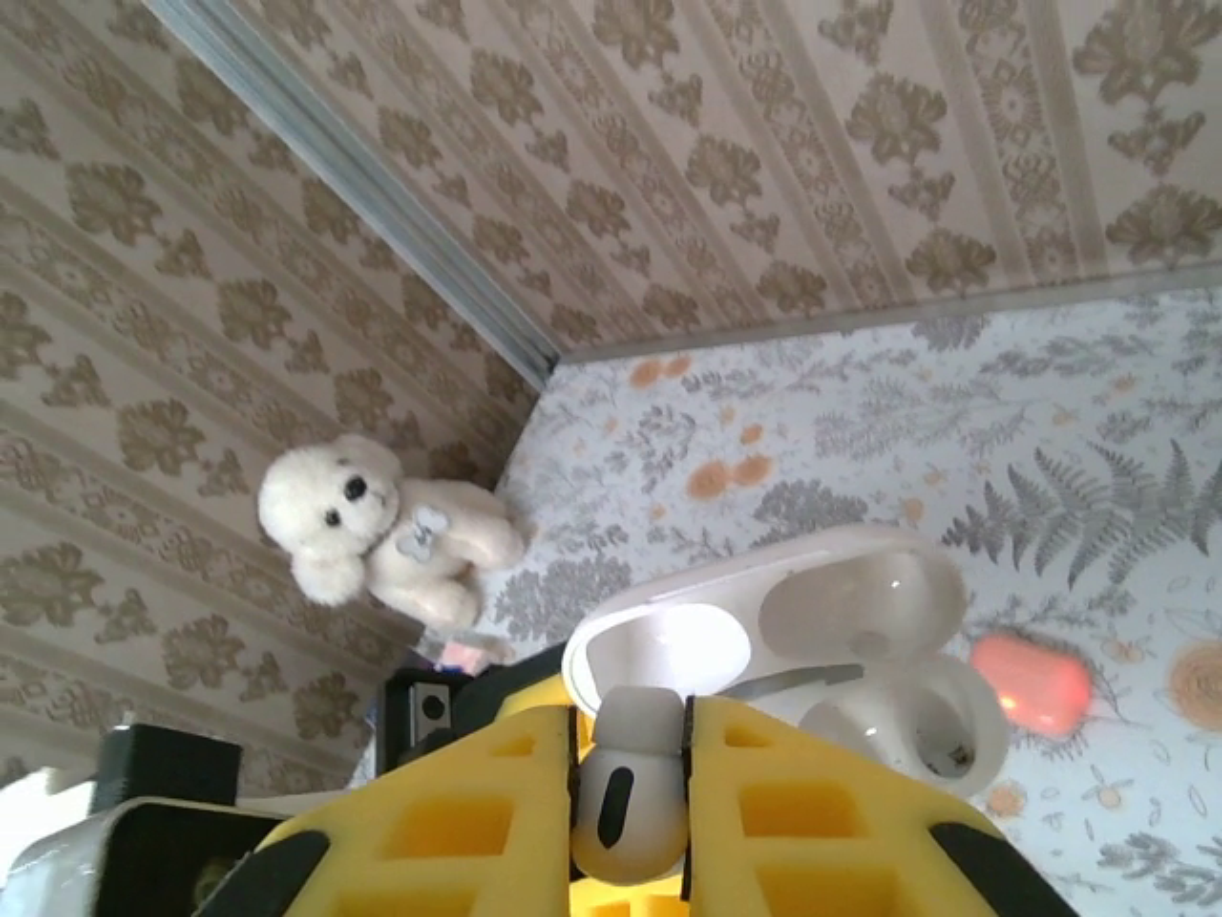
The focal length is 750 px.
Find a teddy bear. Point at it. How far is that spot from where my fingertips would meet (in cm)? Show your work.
Where the fingertips would meet: pixel (626, 742), depth ≈ 9.3 cm
Teddy bear: pixel (358, 526), depth ≈ 64.1 cm
Ahead = object depth - fingertip depth = 64.1 - 9.3 = 54.8 cm
Right of the fingertips ≈ -22.4 cm
Down from the fingertips ≈ 2.3 cm
Distance = √(ahead² + right² + down²) = √(54.8² + (-22.4)² + 2.3²) = 59.2 cm
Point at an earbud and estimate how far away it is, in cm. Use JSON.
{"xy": [631, 835], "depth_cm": 7.8}
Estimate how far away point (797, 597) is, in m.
0.108
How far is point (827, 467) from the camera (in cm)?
57.9
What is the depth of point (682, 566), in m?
0.605
